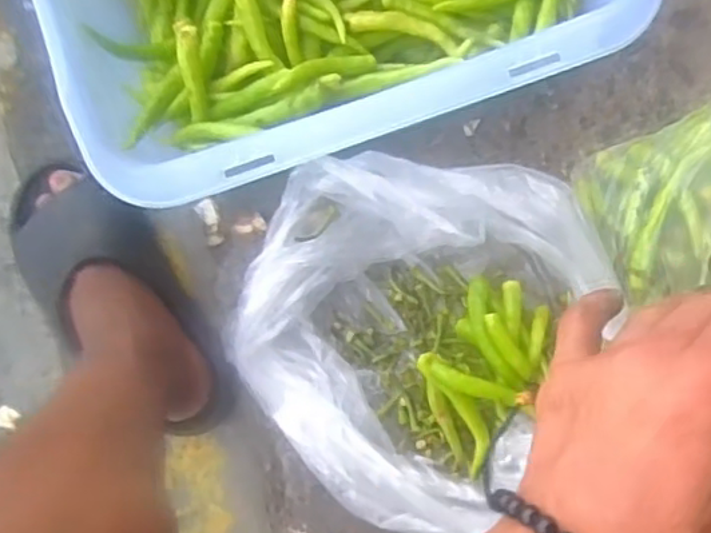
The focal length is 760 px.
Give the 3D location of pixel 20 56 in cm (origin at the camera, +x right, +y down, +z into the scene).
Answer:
(-27.3, -16.9, 72.4)

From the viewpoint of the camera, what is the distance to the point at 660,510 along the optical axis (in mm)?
214

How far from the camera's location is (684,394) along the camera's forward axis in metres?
0.224

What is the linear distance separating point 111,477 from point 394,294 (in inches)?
11.94

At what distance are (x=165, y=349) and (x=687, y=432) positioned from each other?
17.73 inches

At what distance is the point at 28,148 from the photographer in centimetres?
72.1

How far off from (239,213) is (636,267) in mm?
331

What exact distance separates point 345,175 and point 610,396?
0.351 metres

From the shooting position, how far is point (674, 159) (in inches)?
21.02

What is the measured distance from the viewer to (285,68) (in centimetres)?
59.3

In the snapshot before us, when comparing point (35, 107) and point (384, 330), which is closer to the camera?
point (384, 330)

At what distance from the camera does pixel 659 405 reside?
0.227 meters

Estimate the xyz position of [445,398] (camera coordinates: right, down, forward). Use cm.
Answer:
(7.5, 10.8, 60.1)

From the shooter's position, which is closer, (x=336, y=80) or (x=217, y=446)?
(x=336, y=80)

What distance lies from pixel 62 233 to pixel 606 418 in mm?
525

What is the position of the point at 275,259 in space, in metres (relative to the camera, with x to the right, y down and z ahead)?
(-0.056, -0.001, 0.605)

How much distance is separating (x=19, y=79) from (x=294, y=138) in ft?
1.019

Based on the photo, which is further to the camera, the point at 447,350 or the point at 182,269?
the point at 182,269

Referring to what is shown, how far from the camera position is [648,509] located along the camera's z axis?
0.707 ft

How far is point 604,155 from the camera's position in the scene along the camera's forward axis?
594 millimetres

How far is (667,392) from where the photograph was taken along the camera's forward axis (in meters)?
0.228
